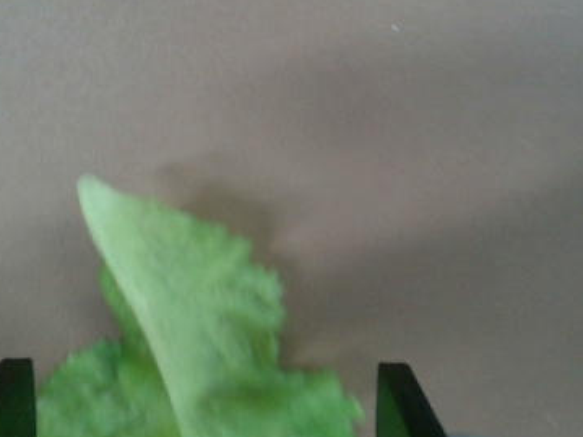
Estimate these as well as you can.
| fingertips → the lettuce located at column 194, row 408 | 2.8 cm |
